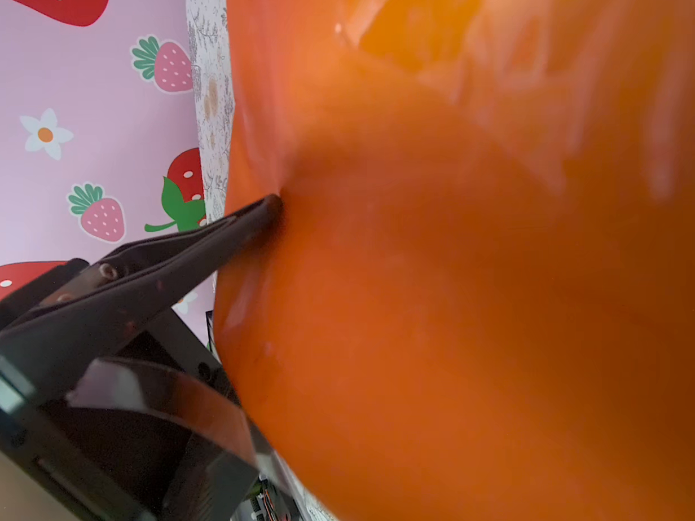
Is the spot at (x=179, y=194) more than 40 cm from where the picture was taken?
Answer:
Yep.
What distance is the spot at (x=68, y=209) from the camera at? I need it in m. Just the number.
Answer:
0.535
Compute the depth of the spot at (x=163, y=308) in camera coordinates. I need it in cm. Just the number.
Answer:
10.2
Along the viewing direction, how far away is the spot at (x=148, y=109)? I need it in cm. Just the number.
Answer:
56.4
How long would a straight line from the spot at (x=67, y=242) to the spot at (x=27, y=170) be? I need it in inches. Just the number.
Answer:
4.4
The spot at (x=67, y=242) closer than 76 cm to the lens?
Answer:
Yep.
